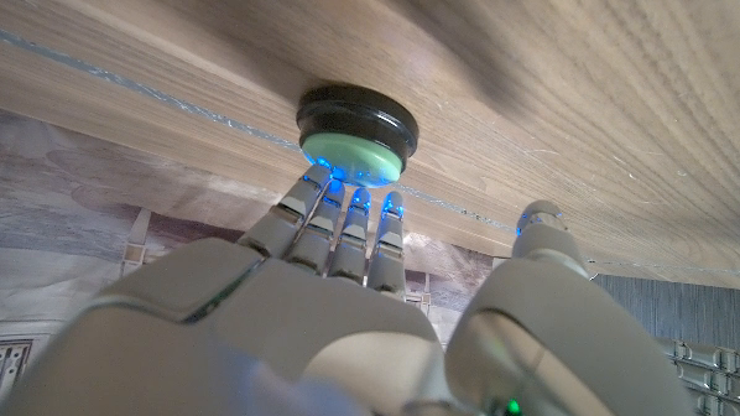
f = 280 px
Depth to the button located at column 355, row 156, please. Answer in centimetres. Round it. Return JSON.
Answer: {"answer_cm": 16}
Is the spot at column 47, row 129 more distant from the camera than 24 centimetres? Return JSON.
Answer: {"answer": true}
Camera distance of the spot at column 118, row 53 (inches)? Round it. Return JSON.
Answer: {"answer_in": 7}
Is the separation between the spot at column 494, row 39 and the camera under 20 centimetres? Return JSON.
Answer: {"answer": true}
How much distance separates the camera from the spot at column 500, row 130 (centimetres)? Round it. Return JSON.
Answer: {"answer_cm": 17}
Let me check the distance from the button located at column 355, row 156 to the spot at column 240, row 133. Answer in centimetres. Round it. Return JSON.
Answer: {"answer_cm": 16}
